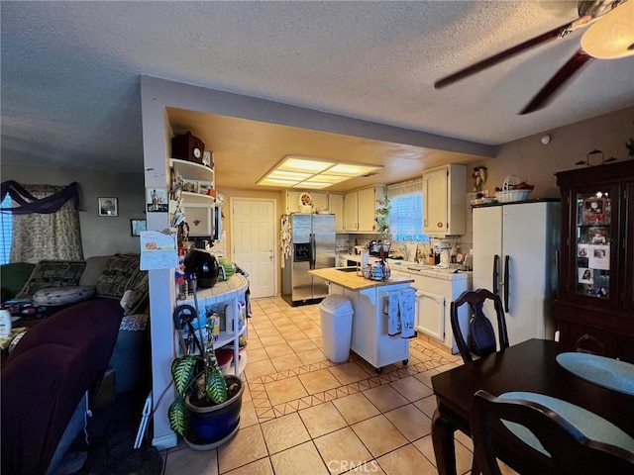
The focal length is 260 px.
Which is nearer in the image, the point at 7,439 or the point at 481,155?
the point at 7,439

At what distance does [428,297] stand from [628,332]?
1622 mm

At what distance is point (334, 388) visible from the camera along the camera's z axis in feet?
7.62

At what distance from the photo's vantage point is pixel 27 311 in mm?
2875

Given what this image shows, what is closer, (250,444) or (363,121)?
(250,444)

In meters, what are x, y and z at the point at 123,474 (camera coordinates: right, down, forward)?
(-1.14, 1.39, 1.52)

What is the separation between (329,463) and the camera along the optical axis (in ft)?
5.16

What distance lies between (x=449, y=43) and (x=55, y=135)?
365 centimetres

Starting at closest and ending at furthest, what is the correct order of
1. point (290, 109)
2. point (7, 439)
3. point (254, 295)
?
point (7, 439) → point (290, 109) → point (254, 295)

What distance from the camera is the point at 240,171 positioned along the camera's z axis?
3.64 meters

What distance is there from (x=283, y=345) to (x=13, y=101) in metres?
3.25

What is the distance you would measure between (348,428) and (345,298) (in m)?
1.22

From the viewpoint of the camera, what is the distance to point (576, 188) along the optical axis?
2.11 m

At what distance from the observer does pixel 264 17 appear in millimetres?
1166

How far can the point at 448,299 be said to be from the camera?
2.99m

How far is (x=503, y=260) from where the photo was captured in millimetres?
2621

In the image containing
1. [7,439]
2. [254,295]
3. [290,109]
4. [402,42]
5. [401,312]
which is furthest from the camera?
[254,295]

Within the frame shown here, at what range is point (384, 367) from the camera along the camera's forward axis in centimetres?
265

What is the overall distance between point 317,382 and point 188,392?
1.14 meters

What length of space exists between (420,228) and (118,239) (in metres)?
4.98

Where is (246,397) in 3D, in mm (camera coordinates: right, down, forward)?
(-608, 1374, 2225)

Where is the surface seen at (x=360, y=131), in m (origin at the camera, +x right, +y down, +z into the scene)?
(0.39, -0.96, 2.33)

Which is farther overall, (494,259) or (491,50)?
(494,259)
